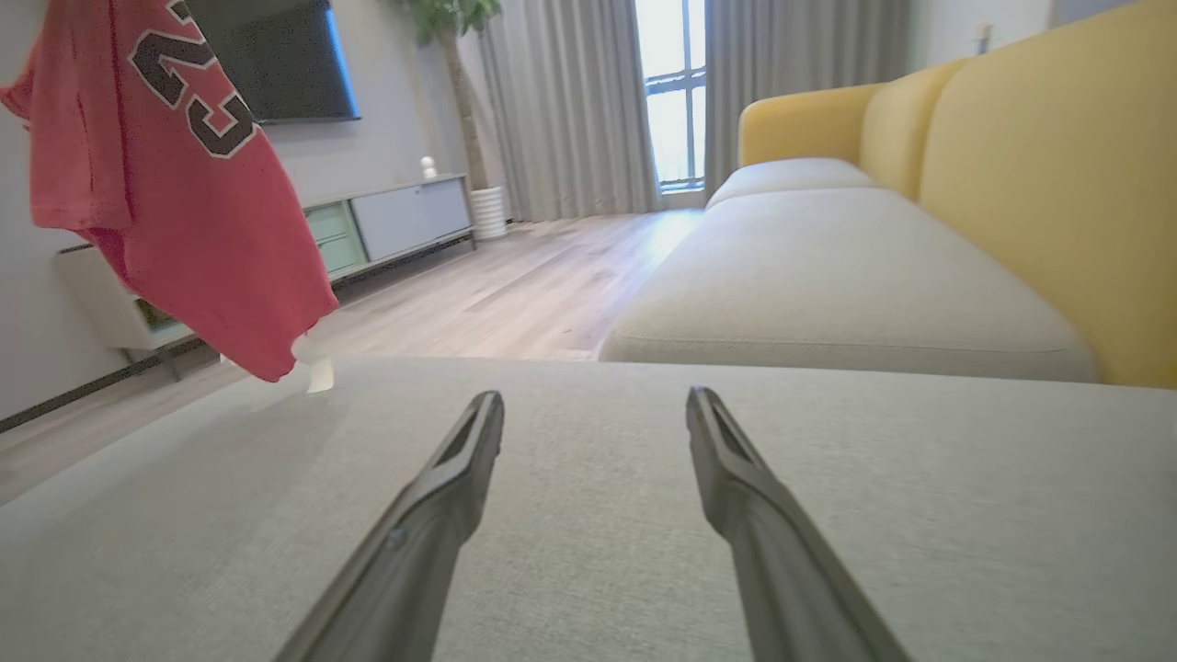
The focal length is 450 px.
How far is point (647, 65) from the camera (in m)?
3.361
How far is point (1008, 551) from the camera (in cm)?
19.8
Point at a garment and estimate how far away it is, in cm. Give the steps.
Location: (176, 185)
Edges: (98, 249), (270, 145)
Size in the image = sqrt((270 - 98)**2 + (249 - 145)**2) = 201 px
Physical size ~ 14.8 cm
Depth = focal length * physical size / size in the image = 450 * 14.8 / 201 = 33.1 cm
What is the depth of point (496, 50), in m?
3.558
